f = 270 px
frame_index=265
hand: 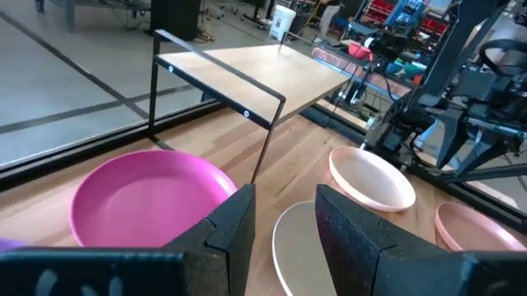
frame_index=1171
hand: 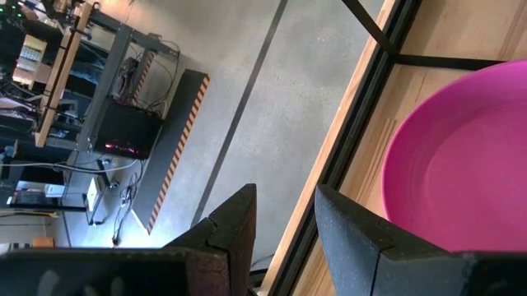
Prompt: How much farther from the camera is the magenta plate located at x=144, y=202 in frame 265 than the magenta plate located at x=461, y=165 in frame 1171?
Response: 11cm

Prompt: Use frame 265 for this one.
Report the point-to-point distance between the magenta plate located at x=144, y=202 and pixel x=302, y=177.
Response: 28cm

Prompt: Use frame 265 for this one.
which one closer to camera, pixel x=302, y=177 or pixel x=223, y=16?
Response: pixel x=302, y=177

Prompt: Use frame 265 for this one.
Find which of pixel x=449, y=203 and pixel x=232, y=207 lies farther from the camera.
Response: pixel x=449, y=203

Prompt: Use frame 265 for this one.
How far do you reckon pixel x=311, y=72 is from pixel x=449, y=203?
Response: 41cm

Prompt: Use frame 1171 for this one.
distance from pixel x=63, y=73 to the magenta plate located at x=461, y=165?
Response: 269cm

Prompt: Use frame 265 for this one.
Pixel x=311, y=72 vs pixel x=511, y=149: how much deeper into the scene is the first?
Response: 20cm

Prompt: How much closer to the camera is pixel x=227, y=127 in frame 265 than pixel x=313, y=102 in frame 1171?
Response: 89cm

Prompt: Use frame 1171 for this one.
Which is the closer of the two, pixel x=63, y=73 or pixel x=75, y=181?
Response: pixel x=63, y=73

